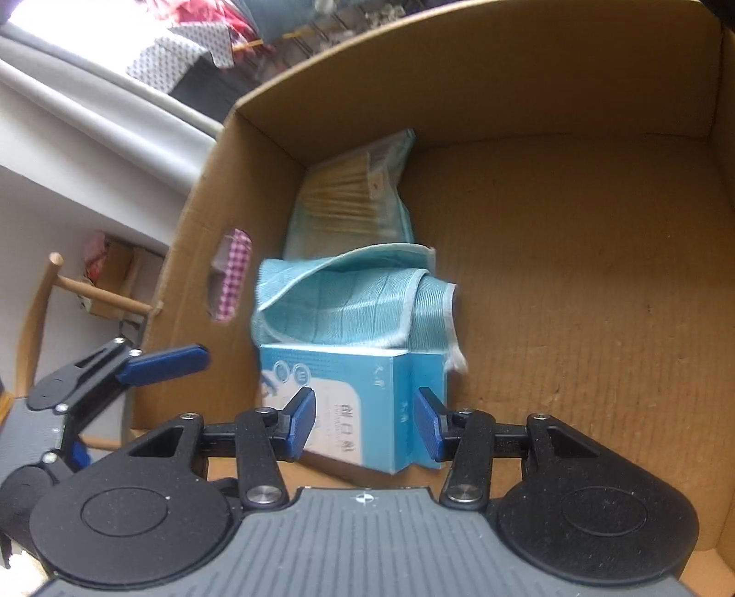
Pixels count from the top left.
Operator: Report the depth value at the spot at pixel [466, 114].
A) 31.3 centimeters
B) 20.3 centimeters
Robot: B) 20.3 centimeters
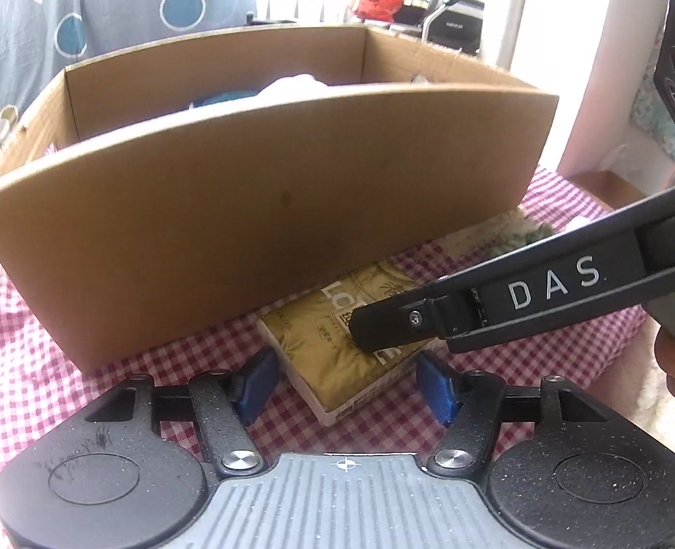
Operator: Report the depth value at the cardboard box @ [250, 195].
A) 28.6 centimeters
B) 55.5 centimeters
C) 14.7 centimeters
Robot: C) 14.7 centimeters
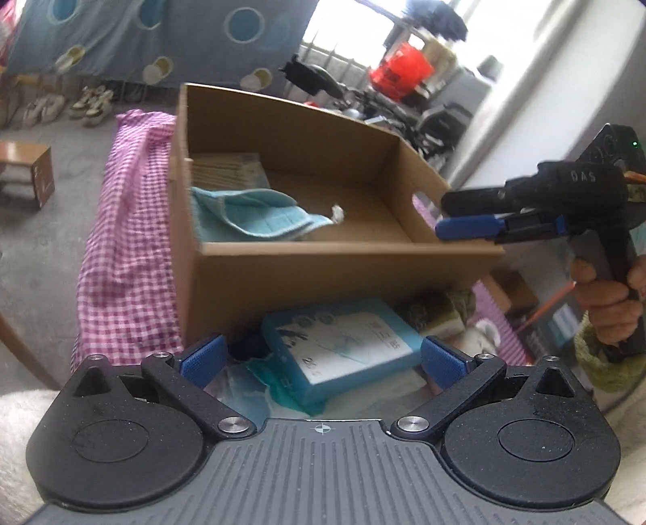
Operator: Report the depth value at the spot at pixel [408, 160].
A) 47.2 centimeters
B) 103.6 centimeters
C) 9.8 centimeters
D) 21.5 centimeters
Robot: A) 47.2 centimeters
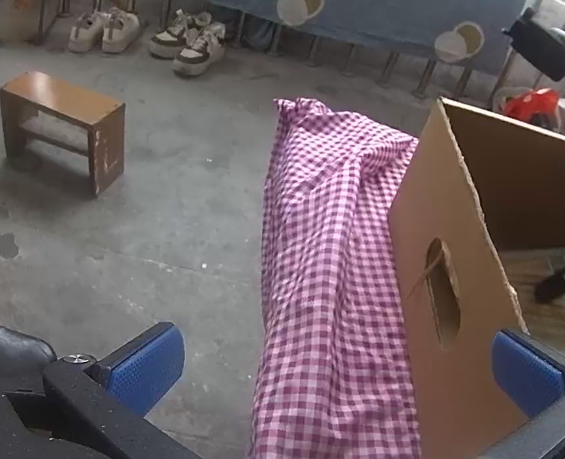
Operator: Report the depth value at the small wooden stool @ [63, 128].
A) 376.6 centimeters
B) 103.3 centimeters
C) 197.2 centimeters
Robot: B) 103.3 centimeters
